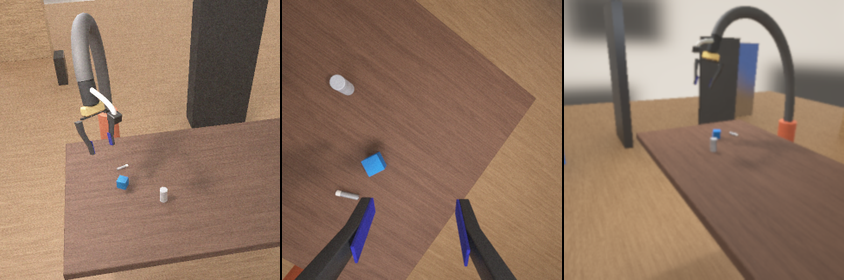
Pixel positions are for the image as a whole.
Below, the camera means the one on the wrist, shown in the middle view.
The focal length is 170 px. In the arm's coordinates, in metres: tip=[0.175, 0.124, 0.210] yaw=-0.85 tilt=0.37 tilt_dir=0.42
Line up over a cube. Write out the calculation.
Cube: pixel (374, 164)
Spot straight below the gripper: (410, 156)
Gap right in the picture: about -0.068 m
Gap up in the picture: about -0.007 m
Picture right, in the arm's axes = (cos(yaw), sin(yaw)) = (cos(-0.85), sin(-0.85)) = (0.660, -0.751)
Picture up, in the arm's axes = (-sin(yaw), cos(yaw)) = (0.751, 0.660)
Move = gap right * picture right + gap up * picture up = -0.068 * (0.660, -0.751) + (-0.007) * (0.751, 0.660) = (-0.050, 0.046) m
New position = tip + move = (0.175, 0.124) + (-0.050, 0.046) = (0.125, 0.170) m
Length of the move = sqrt((-0.050)^2 + 0.046^2) = 0.068 m
Lined up to begin with (within 0.02 m)? 0.068 >= 0.02, so no
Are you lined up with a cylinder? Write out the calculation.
Cylinder: pixel (341, 85)
Spot straight below the gripper: (410, 156)
Gap right in the picture: about -0.115 m
Gap up in the picture: about 0.130 m
Picture right, in the arm's axes = (cos(yaw), sin(yaw)) = (cos(-0.85), sin(-0.85)) = (0.660, -0.751)
Picture up, in the arm's axes = (-sin(yaw), cos(yaw)) = (0.751, 0.660)
Move = gap right * picture right + gap up * picture up = -0.115 * (0.660, -0.751) + 0.130 * (0.751, 0.660) = (0.022, 0.172) m
New position = tip + move = (0.175, 0.124) + (0.022, 0.172) = (0.197, 0.296) m
Length of the move = sqrt(0.022^2 + 0.172^2) = 0.173 m
Lined up (within 0.02 m)? 0.173 >= 0.02, so no
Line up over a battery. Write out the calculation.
Battery: pixel (347, 195)
Spot straight below the gripper: (410, 156)
Gap right in the picture: about -0.126 m
Gap up in the picture: about -0.075 m
Picture right, in the arm's axes = (cos(yaw), sin(yaw)) = (cos(-0.85), sin(-0.85)) = (0.660, -0.751)
Picture up, in the arm's axes = (-sin(yaw), cos(yaw)) = (0.751, 0.660)
Move = gap right * picture right + gap up * picture up = -0.126 * (0.660, -0.751) + (-0.075) * (0.751, 0.660) = (-0.139, 0.045) m
New position = tip + move = (0.175, 0.124) + (-0.139, 0.045) = (0.036, 0.169) m
Length of the move = sqrt((-0.139)^2 + 0.045^2) = 0.146 m
Lined up to begin with (within 0.02 m)? 0.146 >= 0.02, so no
